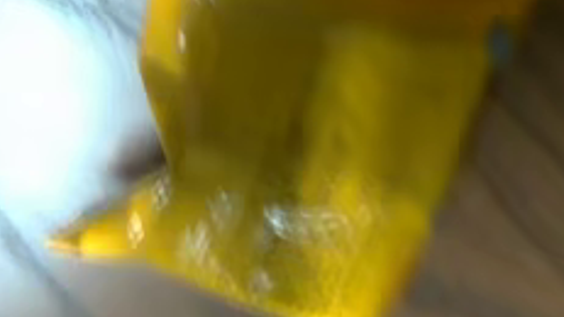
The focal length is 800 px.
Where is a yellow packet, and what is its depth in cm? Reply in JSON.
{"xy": [333, 18], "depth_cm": 11.8}
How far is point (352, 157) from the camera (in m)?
0.12
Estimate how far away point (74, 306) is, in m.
0.16
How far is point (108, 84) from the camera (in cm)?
14.8
